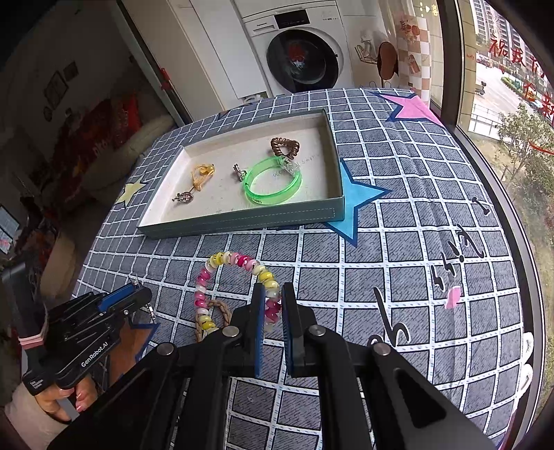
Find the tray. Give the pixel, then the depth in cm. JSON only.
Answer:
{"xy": [242, 221], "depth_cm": 23.7}

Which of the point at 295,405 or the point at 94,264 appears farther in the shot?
the point at 94,264

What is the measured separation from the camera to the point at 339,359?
63mm

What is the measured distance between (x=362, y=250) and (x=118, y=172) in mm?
1496

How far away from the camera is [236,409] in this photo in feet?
0.474

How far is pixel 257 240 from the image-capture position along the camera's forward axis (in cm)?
24.0

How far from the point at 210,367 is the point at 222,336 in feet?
0.056

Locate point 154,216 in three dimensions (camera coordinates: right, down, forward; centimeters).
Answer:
(-19.2, -3.3, 31.5)

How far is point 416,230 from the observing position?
184mm

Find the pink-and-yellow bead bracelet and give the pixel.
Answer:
(215, 273)

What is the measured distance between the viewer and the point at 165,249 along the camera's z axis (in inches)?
11.12

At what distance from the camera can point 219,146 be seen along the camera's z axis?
38.5 cm

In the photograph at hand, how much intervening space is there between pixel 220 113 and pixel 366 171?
0.456 metres

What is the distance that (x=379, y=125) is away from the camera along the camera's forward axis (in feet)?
0.953

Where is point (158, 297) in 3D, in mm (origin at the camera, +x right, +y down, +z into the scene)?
(-145, 79, 239)

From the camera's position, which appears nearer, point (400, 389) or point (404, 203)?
point (400, 389)

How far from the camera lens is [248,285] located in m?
0.213

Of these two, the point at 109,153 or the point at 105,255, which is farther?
the point at 109,153

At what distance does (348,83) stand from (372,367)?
1.556 meters
